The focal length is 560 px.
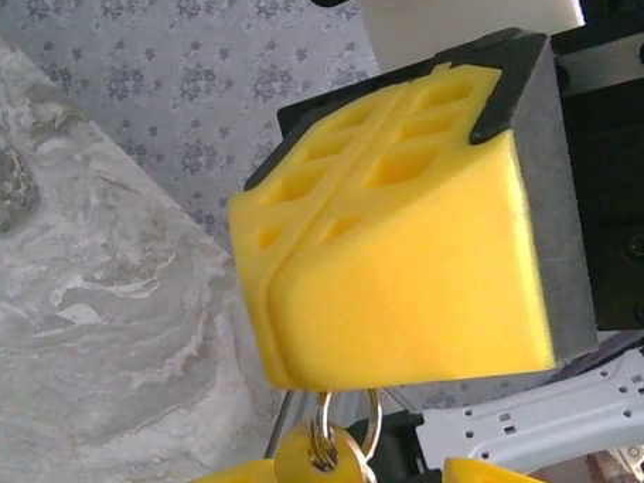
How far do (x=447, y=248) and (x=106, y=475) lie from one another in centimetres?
38.2

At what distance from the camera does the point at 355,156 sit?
0.090m

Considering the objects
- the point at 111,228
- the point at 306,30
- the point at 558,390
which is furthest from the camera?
the point at 306,30

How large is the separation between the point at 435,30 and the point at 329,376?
4.07 inches

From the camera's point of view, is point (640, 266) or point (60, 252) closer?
point (640, 266)

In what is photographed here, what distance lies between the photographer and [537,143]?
83 mm

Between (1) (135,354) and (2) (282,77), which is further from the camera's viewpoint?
(2) (282,77)

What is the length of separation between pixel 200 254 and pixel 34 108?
0.701ft

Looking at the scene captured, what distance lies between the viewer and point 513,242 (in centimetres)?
7.2

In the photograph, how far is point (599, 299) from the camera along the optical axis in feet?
0.393

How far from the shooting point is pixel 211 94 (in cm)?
66.1

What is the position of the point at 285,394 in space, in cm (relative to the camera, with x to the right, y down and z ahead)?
(-3.9, 16.2, 58.1)

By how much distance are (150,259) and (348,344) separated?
516 millimetres

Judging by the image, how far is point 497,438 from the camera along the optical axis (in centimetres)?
39.0

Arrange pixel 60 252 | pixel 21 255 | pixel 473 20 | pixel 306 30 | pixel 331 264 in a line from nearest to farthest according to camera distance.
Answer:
pixel 331 264 < pixel 473 20 < pixel 21 255 < pixel 60 252 < pixel 306 30

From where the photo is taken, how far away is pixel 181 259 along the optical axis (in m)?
0.594

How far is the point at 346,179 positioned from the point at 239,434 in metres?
0.456

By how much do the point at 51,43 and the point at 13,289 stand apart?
372mm

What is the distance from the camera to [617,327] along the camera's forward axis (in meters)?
0.119

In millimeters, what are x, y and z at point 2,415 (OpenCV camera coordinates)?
(-201, 110, 353)

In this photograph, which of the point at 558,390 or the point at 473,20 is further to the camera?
the point at 558,390

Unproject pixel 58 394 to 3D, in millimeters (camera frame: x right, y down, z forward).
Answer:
(-184, 107, 391)

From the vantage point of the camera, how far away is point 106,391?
16.55 inches
